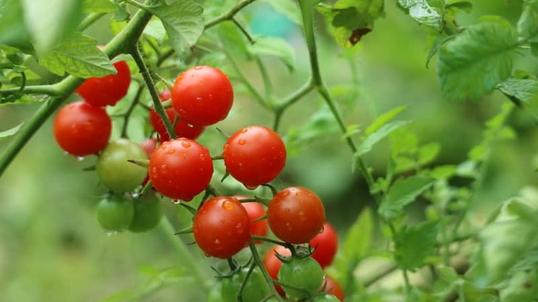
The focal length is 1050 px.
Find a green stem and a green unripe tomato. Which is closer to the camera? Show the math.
Green stem: pixel (152, 90), depth ≈ 42.0 cm
Green unripe tomato: pixel (120, 166), depth ≈ 46.8 cm
Compare the depths: 42.0 < 46.8
Closer to the camera: green stem
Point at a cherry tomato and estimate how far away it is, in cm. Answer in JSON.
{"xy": [180, 168], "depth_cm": 40.8}
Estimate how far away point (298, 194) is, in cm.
42.2
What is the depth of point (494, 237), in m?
0.35
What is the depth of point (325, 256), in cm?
52.0
